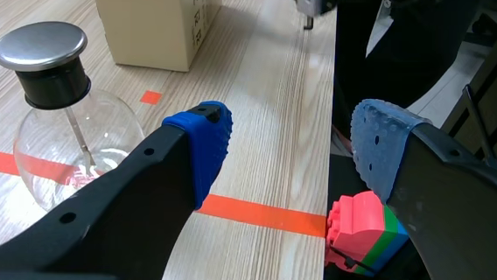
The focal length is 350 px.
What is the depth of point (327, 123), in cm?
38.1
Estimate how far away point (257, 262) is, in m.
0.271
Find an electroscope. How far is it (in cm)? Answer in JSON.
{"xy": [65, 122], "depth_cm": 23.1}
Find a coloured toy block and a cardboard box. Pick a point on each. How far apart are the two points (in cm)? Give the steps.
Coloured toy block: pixel (362, 231), depth ~ 25.3 cm
Cardboard box: pixel (153, 3), depth ~ 36.8 cm
Gap across the image ~ 27.8 cm
Depth gap = 36.8 - 25.3 = 11.5 cm
Straight-line distance = sqrt(gap across the image**2 + depth gap**2) = sqrt(27.8**2 + 11.5**2) = 30.1 cm
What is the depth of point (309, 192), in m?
0.319
